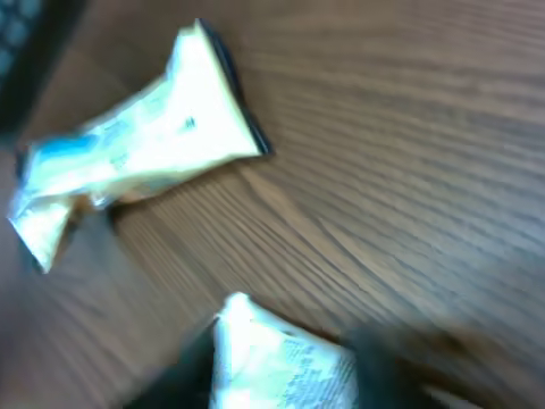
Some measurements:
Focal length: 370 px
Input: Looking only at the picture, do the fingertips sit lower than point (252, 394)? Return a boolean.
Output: false
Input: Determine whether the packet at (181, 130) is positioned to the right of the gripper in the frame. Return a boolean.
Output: false
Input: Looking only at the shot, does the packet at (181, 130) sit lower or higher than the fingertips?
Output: higher
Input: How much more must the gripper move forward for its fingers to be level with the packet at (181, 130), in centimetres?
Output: 16.2 centimetres
